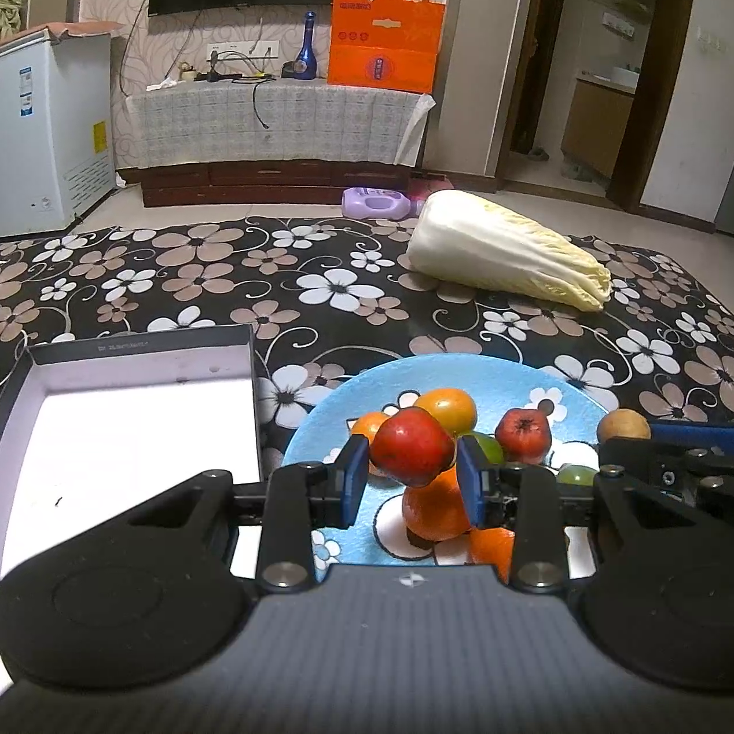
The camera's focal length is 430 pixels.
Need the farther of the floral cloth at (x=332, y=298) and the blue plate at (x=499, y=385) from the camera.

the floral cloth

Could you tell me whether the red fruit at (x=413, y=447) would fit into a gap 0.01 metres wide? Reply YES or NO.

NO

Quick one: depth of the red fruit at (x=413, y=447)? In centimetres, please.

14.9 centimetres

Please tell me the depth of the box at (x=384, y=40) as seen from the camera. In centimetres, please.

131.3 centimetres

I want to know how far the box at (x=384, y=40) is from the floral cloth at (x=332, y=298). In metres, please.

1.443 metres

